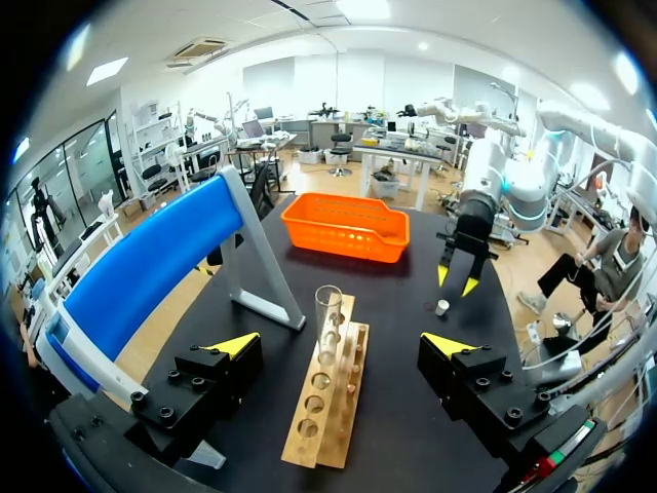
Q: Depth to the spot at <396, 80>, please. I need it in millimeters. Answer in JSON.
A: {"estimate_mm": 3433}
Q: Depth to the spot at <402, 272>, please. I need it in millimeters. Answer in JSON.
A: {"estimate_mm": 474}
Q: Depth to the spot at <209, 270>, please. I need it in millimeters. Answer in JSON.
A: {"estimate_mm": 1533}
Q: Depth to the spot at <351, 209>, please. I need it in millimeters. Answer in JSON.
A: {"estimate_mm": 578}
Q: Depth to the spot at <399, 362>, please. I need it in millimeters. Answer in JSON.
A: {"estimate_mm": 316}
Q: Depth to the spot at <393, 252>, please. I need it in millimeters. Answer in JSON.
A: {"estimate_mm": 471}
